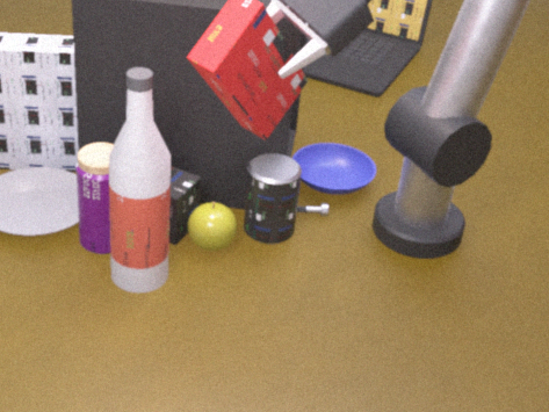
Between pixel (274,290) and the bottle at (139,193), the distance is 24 centimetres.
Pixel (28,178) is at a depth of 137 centimetres.
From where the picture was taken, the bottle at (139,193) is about 111 centimetres away.
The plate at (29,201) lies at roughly 134 centimetres from the camera.
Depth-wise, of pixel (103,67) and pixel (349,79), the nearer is pixel (103,67).
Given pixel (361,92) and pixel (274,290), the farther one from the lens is pixel (361,92).
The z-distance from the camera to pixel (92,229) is 123 centimetres.
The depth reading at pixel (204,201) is 137 centimetres.
